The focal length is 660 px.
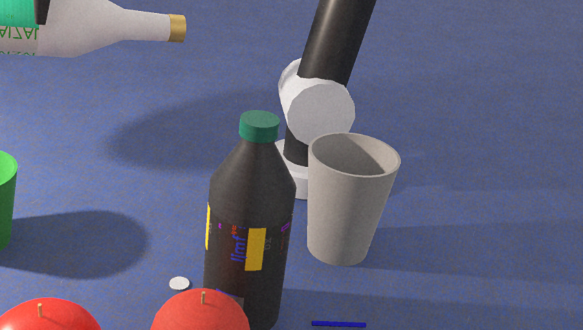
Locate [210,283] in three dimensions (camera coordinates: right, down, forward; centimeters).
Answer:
(-6.7, 9.8, 54.4)

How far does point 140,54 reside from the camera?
109.6 centimetres

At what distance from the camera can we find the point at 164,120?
0.894 meters

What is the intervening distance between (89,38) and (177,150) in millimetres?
209

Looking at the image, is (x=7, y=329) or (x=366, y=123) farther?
(x=366, y=123)

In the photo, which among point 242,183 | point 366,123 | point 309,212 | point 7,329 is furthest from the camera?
point 366,123

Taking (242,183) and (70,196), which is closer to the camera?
(242,183)

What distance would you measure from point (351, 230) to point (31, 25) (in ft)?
1.188

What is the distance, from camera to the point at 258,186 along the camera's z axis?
0.492 meters

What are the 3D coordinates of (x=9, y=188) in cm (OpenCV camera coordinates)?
(-25.3, 2.1, 58.8)

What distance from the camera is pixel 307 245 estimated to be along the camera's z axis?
0.680 meters

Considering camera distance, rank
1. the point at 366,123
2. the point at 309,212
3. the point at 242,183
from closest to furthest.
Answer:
1. the point at 242,183
2. the point at 309,212
3. the point at 366,123

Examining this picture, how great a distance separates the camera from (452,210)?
0.777 m

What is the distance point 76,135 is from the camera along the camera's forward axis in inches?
32.61

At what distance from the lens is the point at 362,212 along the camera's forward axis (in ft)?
2.031

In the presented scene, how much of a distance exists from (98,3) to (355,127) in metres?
0.419

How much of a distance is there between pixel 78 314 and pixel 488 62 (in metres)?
1.023

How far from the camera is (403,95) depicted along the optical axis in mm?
1076

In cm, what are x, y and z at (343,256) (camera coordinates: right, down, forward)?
(5.1, 9.0, 65.0)

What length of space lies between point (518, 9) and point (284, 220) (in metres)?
1.378

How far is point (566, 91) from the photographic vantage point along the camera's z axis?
118.6cm

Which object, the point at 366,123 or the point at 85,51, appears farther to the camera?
the point at 366,123

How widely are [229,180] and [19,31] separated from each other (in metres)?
0.282
